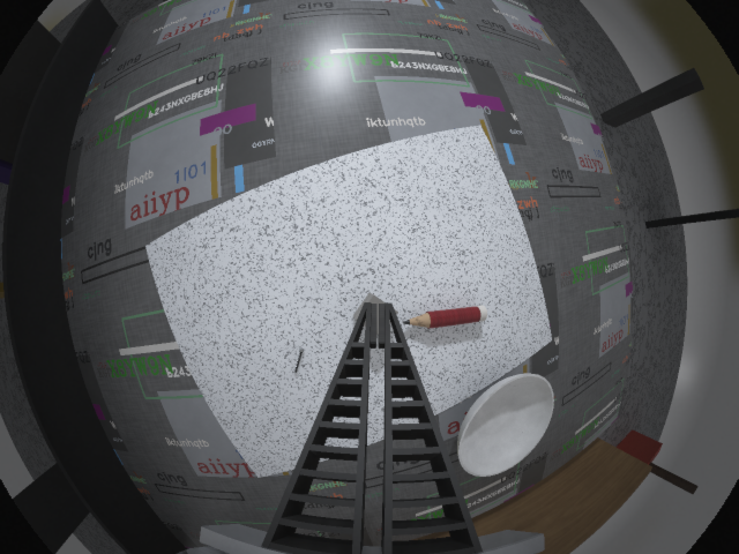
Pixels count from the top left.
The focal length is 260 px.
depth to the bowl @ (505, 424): 295 mm
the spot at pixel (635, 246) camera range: 1297 mm
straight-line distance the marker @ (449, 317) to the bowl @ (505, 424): 201 mm
